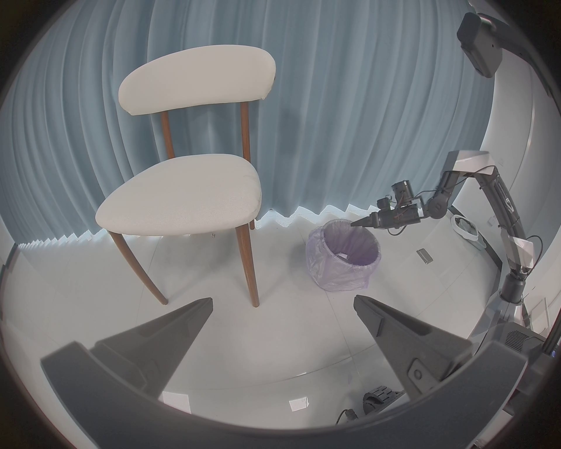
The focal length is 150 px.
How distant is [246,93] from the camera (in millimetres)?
348

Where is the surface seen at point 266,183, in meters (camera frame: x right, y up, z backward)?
(-0.075, 0.215, -0.760)

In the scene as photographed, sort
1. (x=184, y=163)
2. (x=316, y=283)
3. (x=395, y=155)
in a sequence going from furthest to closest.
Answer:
(x=395, y=155) > (x=316, y=283) > (x=184, y=163)

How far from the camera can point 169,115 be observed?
16.00 inches

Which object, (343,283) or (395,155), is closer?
(343,283)

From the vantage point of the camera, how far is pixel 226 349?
444 mm

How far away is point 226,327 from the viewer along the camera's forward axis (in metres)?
0.505

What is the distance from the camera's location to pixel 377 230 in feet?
3.109

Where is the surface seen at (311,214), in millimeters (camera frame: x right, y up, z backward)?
(205, 76, -1009)

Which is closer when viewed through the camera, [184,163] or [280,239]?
[184,163]

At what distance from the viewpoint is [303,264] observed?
715 mm

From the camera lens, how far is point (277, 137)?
62.1 centimetres

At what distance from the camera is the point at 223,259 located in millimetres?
696

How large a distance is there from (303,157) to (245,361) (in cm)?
88.9

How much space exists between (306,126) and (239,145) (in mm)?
307

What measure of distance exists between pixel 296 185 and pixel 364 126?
487mm

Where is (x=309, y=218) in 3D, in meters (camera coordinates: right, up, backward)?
(0.189, 0.047, -0.979)

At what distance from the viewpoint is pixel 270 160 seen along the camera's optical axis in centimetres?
67.9

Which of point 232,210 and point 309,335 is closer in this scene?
point 232,210

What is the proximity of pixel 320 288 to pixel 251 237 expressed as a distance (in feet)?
1.458

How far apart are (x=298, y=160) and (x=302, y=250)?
0.455m

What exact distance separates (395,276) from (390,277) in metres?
0.043

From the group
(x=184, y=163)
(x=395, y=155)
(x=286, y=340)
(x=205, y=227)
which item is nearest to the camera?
(x=205, y=227)
